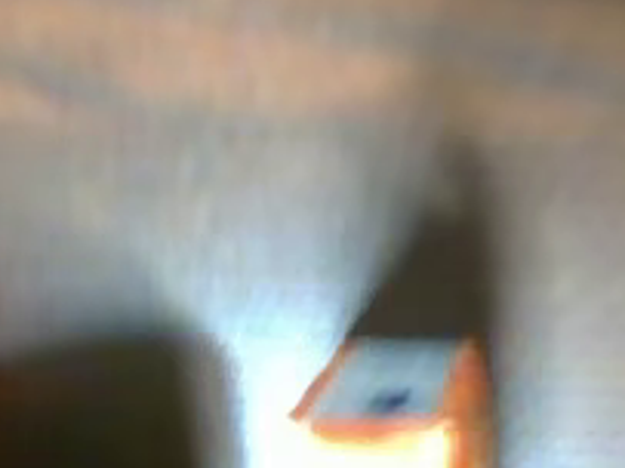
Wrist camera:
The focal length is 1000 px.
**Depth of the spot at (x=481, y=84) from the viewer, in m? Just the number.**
0.177

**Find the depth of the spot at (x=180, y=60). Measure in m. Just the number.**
0.187

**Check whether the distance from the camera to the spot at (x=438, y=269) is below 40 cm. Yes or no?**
yes

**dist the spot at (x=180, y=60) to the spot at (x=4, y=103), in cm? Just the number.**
3.4

